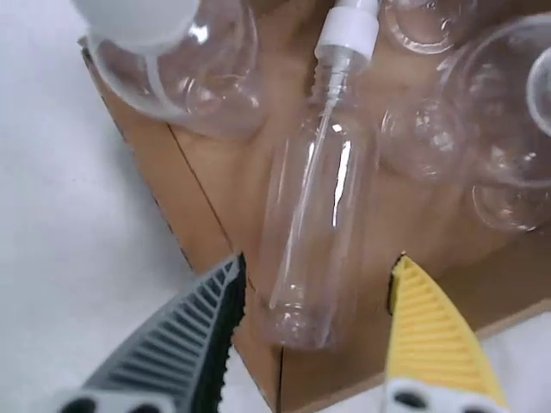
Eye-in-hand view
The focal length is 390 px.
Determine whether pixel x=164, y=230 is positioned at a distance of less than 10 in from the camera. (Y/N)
Y
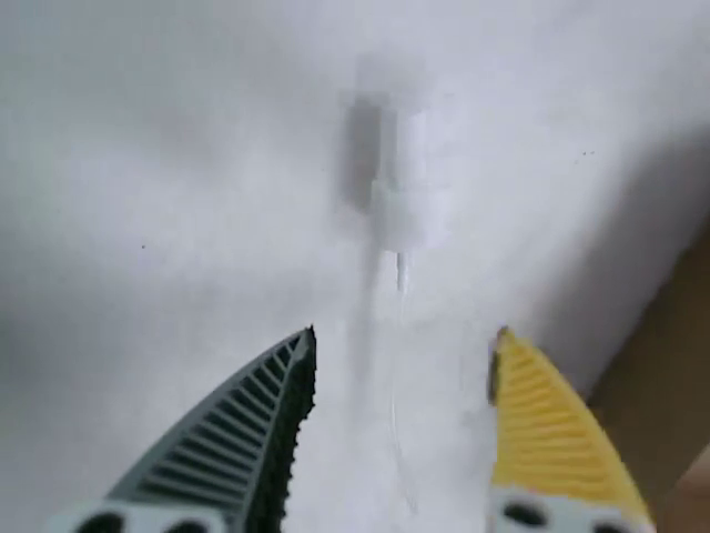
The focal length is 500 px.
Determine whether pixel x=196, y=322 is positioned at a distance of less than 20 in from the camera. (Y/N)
Y
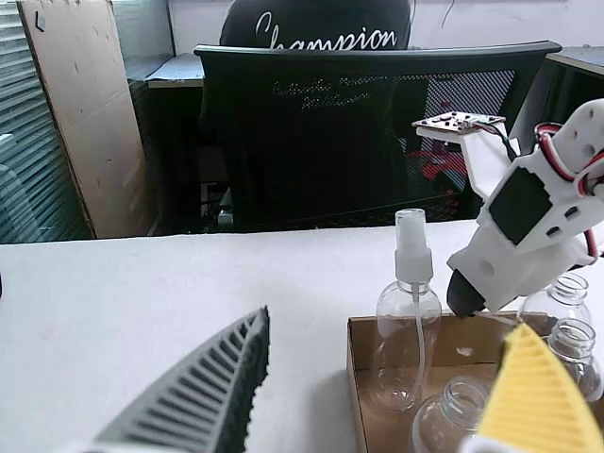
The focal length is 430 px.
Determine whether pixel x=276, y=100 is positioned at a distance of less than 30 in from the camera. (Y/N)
Y
